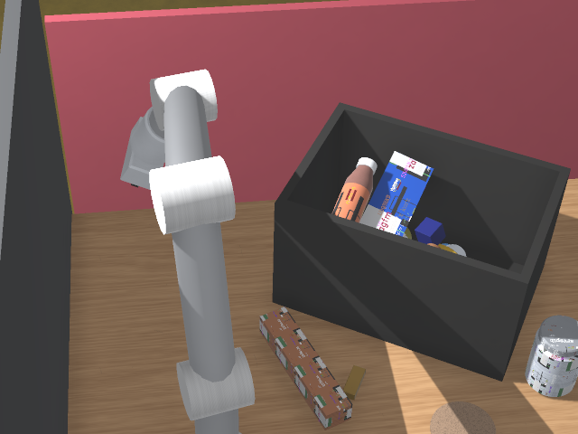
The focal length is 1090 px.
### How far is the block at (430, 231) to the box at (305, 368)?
~0.28 metres

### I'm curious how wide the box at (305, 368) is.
~0.05 metres

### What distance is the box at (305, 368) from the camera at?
~1.61 metres

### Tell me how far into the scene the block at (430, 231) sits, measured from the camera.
~1.64 metres

